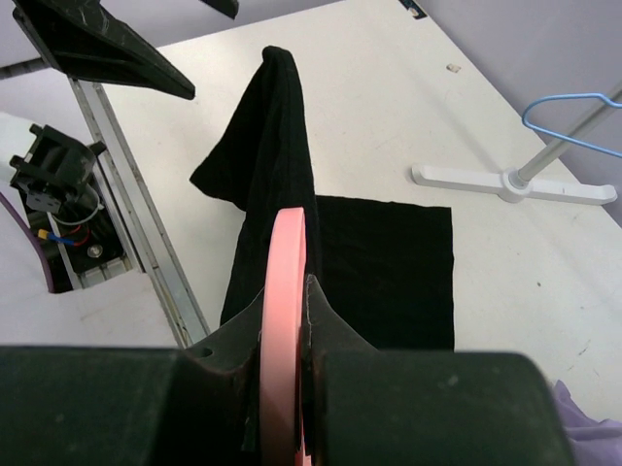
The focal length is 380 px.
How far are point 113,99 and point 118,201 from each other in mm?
203

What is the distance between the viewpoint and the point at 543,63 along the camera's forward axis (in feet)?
2.26

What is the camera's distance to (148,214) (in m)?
0.58

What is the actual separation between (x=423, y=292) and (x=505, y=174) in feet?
0.88

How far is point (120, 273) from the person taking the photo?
1.747 ft

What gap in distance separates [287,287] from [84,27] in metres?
0.20

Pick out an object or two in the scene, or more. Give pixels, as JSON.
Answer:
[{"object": "t-shirt", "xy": [280, 146]}]

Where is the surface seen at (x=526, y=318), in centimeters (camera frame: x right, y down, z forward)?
(32.7, 12.2, 57.4)

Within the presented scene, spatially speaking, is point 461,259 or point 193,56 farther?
point 193,56

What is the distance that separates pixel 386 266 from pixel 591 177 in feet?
1.47

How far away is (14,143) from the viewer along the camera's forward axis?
16.41 inches

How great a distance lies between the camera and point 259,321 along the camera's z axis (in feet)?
0.31

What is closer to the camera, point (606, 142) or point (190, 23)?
point (606, 142)

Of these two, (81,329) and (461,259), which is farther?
(461,259)

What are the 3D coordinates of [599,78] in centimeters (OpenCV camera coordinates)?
(47.6, -26.6, 62.2)

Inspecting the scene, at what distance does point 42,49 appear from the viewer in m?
0.21

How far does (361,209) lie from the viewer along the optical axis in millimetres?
619

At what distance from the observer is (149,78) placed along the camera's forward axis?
0.784ft
